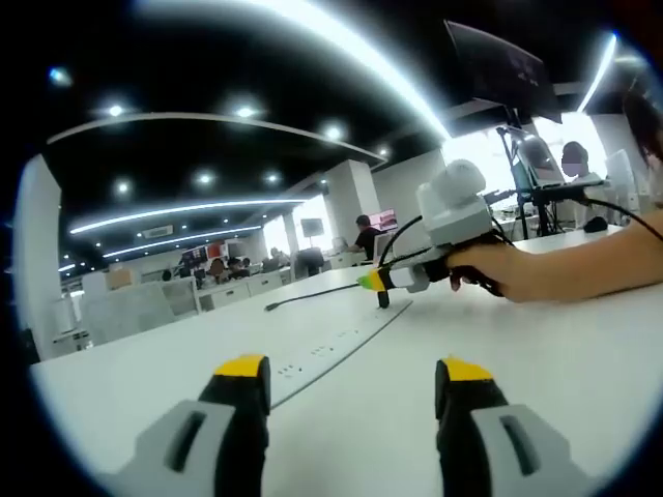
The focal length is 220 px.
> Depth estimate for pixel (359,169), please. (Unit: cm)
It's roughly 441.9 cm from the lens.
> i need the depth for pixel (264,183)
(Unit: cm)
About 482.3 cm from the camera.
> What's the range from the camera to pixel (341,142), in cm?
Close to 348.4 cm.
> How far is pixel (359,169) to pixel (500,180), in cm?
Approximately 299.3 cm.
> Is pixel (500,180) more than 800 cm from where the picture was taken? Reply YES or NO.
NO
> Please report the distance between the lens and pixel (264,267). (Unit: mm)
Its depth is about 3052 mm.
